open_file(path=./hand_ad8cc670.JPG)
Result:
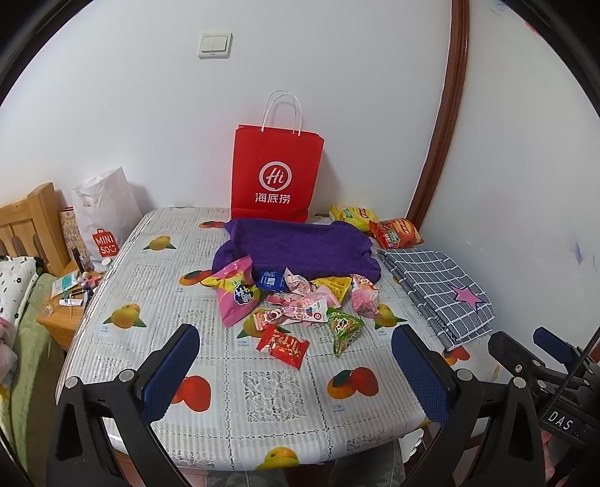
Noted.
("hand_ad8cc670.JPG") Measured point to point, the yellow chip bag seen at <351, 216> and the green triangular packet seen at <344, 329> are 47.0 cm apart.
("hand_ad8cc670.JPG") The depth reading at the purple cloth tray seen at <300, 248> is 58.7 cm.
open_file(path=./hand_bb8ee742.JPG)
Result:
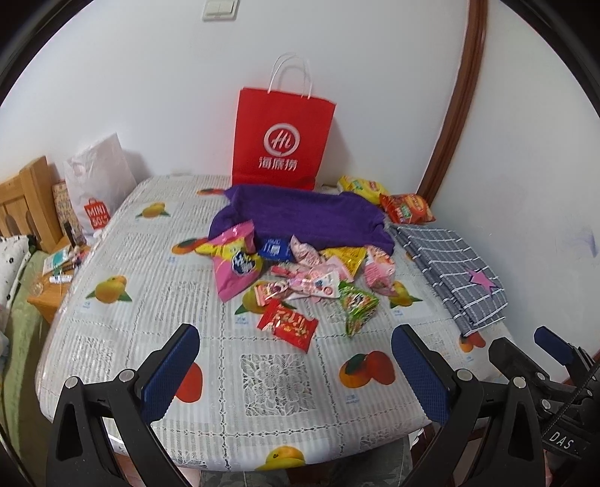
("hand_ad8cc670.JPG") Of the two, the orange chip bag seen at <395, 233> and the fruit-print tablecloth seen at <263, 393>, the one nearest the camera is the fruit-print tablecloth.
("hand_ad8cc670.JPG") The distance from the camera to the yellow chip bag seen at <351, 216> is 71.7 cm.
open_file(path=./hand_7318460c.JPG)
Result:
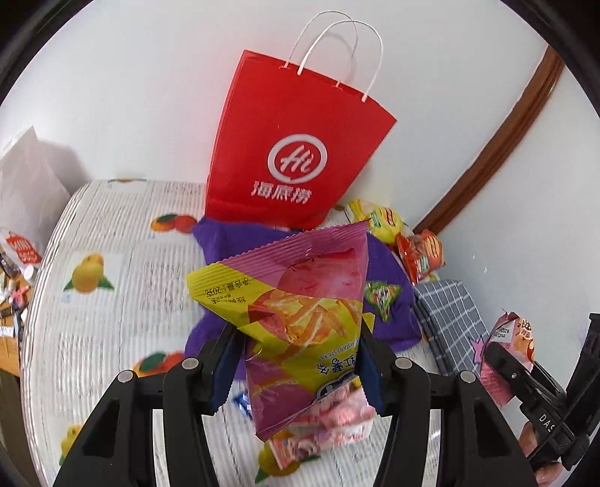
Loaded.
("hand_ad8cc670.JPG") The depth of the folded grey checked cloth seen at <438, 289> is 49.5 cm.
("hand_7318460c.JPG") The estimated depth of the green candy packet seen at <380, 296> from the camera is 36.6 cm.
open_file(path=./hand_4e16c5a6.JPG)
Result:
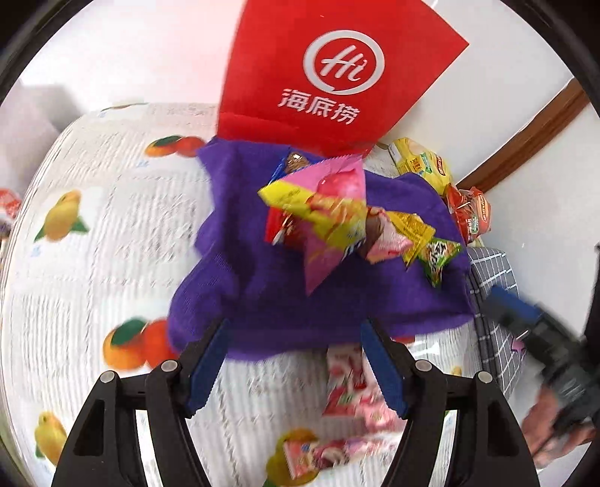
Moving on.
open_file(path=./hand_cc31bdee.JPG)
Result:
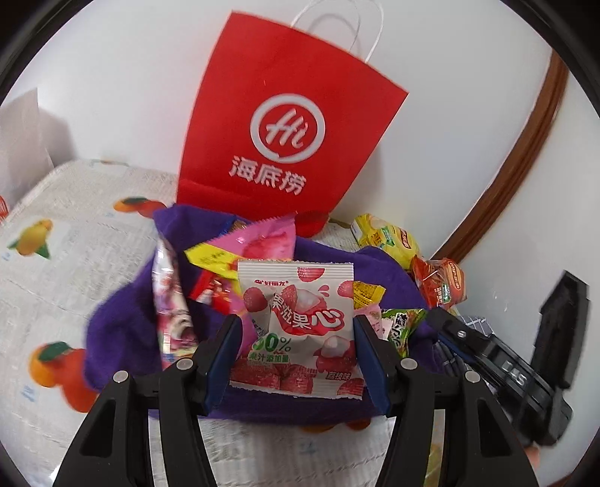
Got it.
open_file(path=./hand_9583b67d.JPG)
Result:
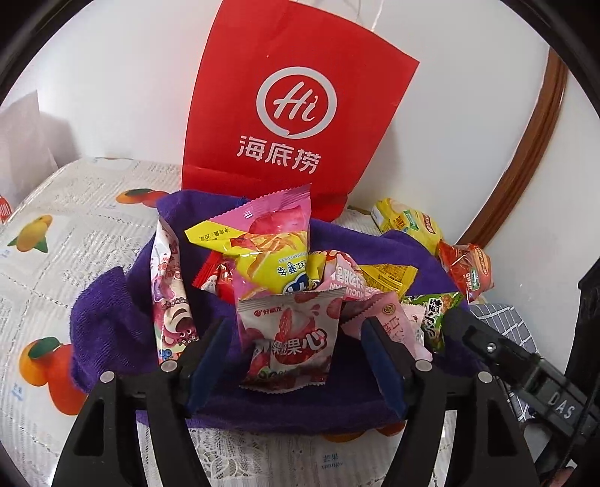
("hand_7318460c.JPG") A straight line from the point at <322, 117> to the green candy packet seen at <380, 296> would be 29.0 cm long.
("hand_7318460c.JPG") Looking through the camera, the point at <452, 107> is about 35.4 cm away.
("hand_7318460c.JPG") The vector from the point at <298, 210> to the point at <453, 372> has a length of 44.1 cm.
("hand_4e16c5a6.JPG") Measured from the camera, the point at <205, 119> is 27.9 cm away.
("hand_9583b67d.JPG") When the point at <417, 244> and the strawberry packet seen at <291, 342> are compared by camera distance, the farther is the point at <417, 244>.
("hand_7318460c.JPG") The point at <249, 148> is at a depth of 27.4 cm.
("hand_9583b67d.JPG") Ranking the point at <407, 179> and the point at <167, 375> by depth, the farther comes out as the point at <407, 179>.
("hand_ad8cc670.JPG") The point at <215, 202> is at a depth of 71.1 cm.
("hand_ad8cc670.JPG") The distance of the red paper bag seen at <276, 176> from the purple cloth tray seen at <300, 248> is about 20.0 cm.
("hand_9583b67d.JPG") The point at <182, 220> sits 20.0 cm from the camera.
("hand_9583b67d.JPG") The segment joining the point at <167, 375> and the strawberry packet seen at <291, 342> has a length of 8.3 cm.
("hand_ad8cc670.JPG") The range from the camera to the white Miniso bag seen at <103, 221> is 48.9 cm.
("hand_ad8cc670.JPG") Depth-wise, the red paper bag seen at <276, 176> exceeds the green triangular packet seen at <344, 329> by 24.5 cm.
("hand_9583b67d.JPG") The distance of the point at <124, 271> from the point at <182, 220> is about 7.5 cm.
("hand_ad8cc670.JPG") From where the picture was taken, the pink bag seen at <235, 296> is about 36.3 cm away.
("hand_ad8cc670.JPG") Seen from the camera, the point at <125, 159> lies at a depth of 53.5 cm.
